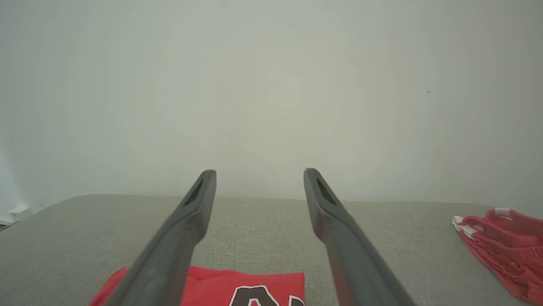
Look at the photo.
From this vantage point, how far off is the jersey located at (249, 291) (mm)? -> ~208 mm.
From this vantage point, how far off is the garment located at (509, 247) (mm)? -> ~247 mm.
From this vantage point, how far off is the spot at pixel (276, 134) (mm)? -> ~615 mm.
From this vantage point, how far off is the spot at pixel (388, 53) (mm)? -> ~521 mm.
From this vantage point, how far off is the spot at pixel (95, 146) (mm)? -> ~720 mm.
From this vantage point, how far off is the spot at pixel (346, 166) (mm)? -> ~605 mm.
